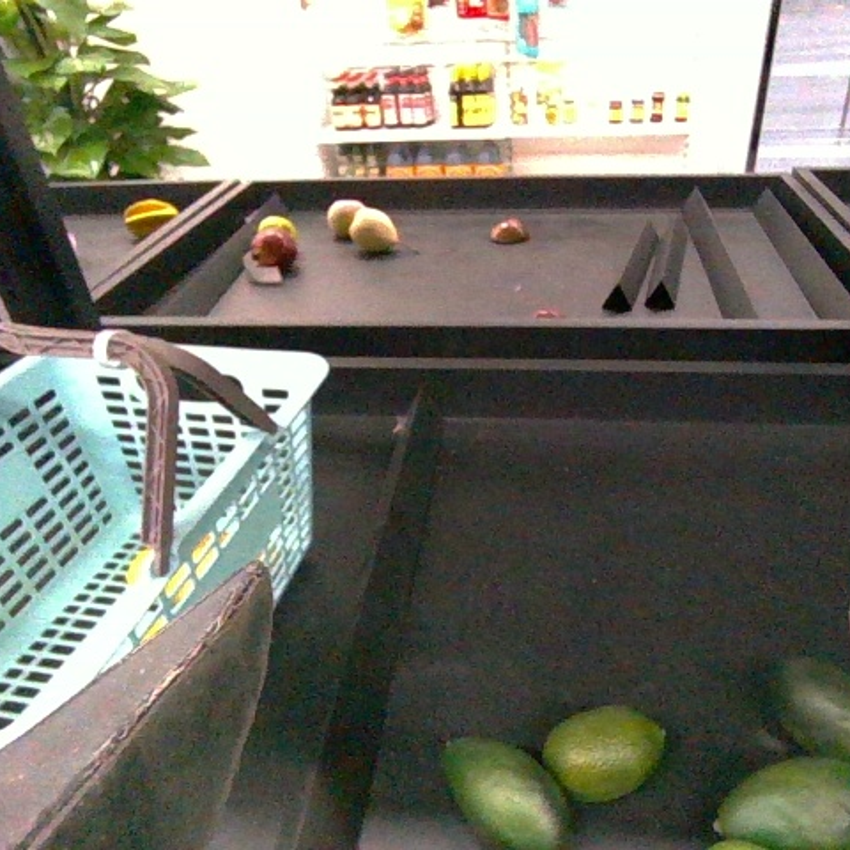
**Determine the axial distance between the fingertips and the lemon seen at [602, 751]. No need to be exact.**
~9 in

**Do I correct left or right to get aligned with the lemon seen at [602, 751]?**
right

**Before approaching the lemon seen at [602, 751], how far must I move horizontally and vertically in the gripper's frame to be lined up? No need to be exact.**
right: 2 in, down: 13 in

